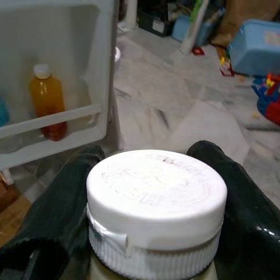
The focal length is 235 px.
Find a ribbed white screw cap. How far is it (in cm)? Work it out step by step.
Location: (157, 192)
Edges: (87, 215), (223, 215)
Span in the image = 223 - 87 = 136 px
Physical span ≈ 3.4 cm
Depth = focal length * physical span / span in the image = 235 * 3.4 / 136 = 5.9 cm
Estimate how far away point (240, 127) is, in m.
1.069
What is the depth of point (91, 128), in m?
0.574
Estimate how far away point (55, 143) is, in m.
0.560
